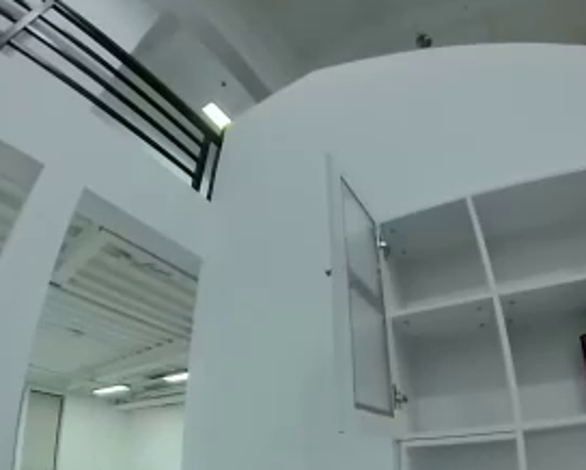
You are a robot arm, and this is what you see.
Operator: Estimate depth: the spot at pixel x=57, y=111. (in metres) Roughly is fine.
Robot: 1.54 metres.
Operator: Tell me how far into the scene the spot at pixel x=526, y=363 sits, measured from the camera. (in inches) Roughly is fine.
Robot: 30 inches.
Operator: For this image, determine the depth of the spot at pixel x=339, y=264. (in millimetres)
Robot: 658 millimetres.
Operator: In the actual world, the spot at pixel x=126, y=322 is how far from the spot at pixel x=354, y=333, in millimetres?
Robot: 3106 millimetres.
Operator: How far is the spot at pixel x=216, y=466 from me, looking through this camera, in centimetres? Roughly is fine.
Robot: 115 centimetres.
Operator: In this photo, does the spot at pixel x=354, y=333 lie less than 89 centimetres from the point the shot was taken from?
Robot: Yes.
